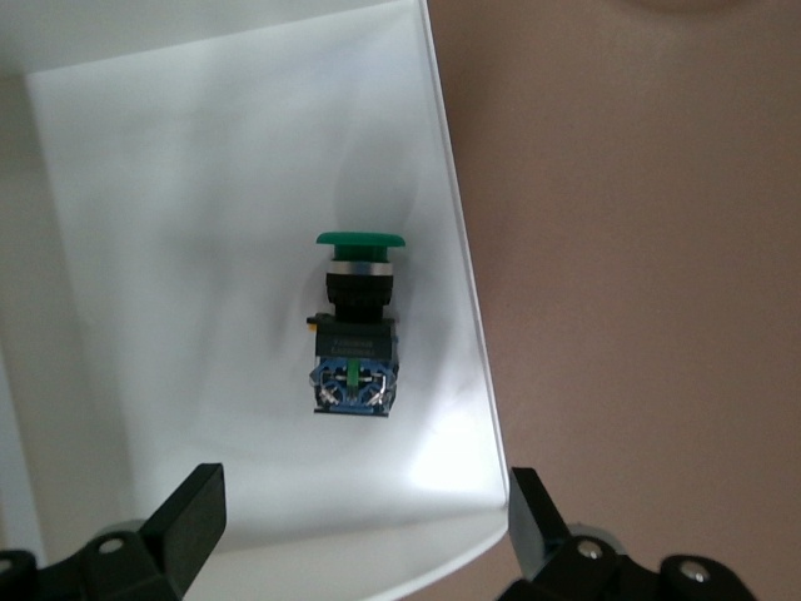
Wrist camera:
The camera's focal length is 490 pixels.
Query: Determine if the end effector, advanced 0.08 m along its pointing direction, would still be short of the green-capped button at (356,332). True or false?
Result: False.
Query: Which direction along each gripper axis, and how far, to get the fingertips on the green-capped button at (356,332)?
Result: 0.009 m to the left, 0.041 m up, 0.050 m forward.
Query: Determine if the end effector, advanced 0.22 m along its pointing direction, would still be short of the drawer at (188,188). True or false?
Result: False.
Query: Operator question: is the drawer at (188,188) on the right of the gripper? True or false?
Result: False.
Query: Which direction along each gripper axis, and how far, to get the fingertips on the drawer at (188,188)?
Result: 0.096 m to the left, 0.107 m up, 0.092 m forward.
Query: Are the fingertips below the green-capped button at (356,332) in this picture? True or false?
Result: True.
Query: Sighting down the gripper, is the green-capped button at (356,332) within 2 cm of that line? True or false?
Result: False.
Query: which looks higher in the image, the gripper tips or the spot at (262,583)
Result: The gripper tips.
